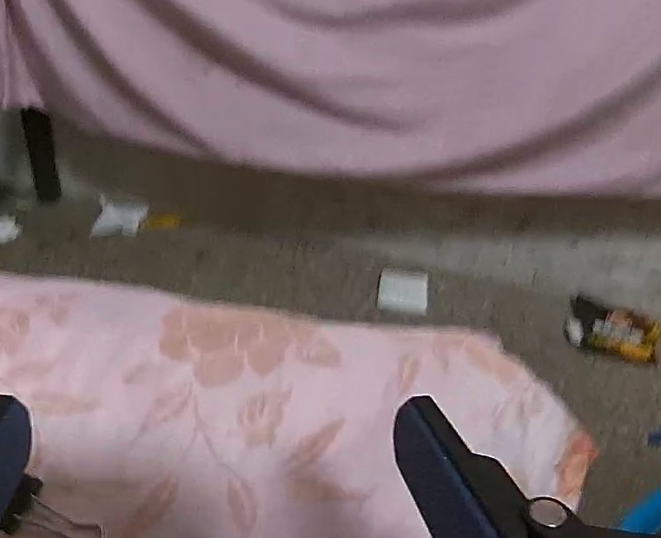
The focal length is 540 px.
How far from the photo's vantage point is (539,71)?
77.8cm

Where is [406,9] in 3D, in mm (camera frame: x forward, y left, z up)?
(789, -141, 410)

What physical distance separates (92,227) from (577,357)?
3.564 feet

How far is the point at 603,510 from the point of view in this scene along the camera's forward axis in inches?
26.90

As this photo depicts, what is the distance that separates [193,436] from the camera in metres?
0.185

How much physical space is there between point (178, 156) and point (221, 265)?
271 millimetres

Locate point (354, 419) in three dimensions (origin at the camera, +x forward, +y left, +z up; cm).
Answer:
(19.2, -1.0, -5.5)

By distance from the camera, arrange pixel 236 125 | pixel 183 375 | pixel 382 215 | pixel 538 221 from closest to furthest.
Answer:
pixel 183 375 < pixel 236 125 < pixel 538 221 < pixel 382 215

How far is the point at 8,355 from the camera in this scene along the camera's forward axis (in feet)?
0.665

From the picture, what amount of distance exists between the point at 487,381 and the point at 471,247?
0.886 m

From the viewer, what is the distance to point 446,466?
0.091m

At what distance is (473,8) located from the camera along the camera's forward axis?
0.766 metres

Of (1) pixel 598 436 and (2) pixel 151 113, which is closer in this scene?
(1) pixel 598 436

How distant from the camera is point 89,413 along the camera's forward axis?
188 mm

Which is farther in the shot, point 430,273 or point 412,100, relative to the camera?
point 430,273

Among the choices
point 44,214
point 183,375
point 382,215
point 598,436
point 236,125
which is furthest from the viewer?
point 44,214

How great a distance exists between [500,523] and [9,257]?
1215 mm

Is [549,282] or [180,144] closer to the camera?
[180,144]

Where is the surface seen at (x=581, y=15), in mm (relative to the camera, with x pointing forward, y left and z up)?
(721, -425, 388)

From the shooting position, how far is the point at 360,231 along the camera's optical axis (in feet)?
3.685

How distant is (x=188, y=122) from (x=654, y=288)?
3.352ft

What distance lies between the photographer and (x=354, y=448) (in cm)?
18.2

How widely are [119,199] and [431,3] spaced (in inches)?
34.13
